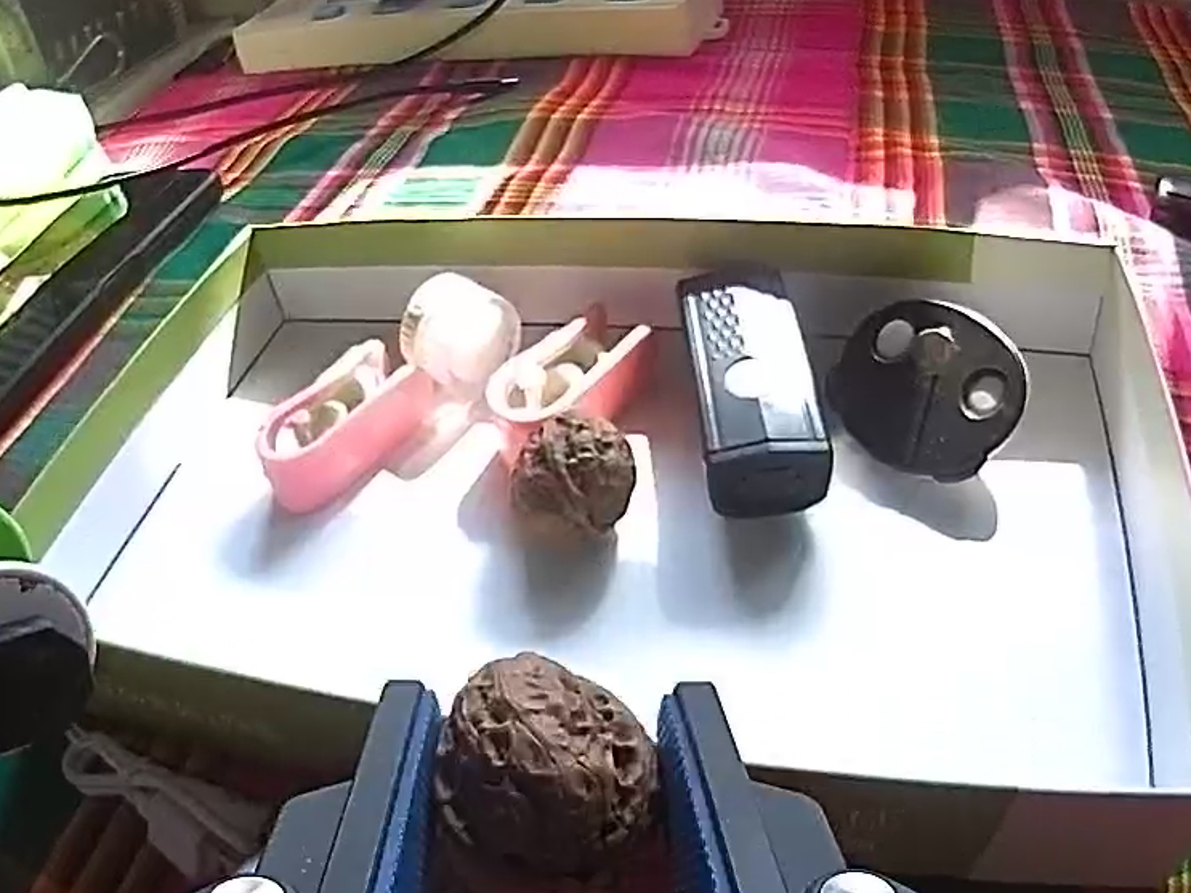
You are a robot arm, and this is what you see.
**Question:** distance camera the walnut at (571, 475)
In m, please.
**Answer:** About 0.202 m.

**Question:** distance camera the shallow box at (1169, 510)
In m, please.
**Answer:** About 0.161 m.

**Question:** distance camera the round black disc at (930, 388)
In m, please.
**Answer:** About 0.208 m.

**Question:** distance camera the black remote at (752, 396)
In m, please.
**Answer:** About 0.208 m.

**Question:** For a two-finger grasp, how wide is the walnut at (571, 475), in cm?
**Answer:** About 2.6 cm.

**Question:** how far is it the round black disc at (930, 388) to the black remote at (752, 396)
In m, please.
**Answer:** About 0.042 m.

